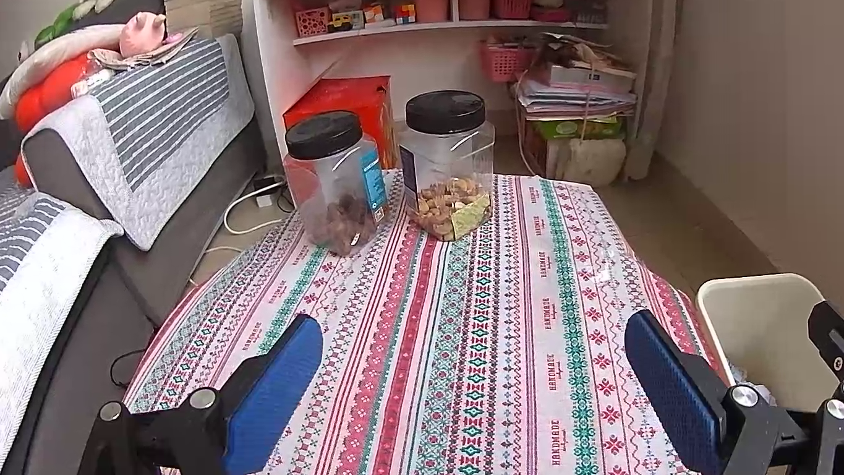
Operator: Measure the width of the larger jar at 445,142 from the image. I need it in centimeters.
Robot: 11.0 centimeters
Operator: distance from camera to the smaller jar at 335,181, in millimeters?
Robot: 404 millimeters
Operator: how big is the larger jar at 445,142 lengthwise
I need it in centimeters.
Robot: 18.4 centimeters
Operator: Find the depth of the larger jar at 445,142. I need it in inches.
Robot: 16.2 inches
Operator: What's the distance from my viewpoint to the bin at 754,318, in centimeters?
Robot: 41.9 centimeters
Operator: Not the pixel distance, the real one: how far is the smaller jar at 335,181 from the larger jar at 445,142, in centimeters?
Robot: 13.0 centimeters
